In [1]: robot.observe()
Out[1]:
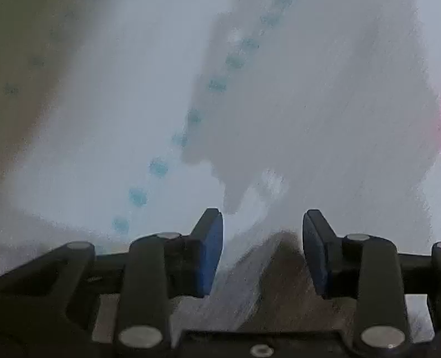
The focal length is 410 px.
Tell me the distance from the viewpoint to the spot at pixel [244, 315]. I'd say 17.8 centimetres.
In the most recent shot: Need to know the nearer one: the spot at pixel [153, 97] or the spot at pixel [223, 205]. That's the spot at pixel [223, 205].
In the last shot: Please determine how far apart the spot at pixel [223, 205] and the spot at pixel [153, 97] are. Best guess: 8.3 centimetres.
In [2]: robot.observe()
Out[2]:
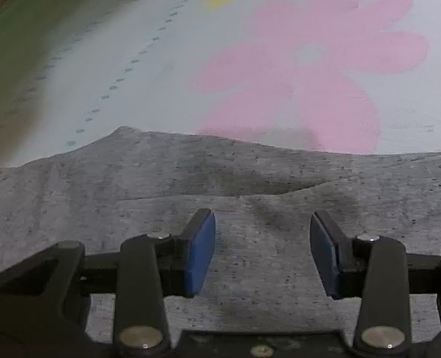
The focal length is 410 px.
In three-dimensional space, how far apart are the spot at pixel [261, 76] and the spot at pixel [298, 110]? Approximately 7.1 centimetres.
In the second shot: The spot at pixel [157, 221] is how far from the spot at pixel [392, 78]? Somewhere around 25.5 centimetres.
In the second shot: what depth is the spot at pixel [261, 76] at Its depth is about 42.6 centimetres.
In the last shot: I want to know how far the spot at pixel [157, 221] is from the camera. Its depth is about 32.2 centimetres.
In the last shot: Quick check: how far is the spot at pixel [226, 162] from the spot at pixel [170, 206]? About 5.8 centimetres, straight-line.
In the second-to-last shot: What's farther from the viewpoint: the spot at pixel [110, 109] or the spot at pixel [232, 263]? Probably the spot at pixel [110, 109].
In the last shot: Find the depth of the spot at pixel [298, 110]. That's 37.9 centimetres.
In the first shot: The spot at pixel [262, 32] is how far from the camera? Close to 23.2 centimetres.
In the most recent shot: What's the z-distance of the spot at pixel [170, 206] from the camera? 32.8 centimetres, roughly.
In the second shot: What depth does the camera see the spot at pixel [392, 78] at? About 36.8 centimetres from the camera.
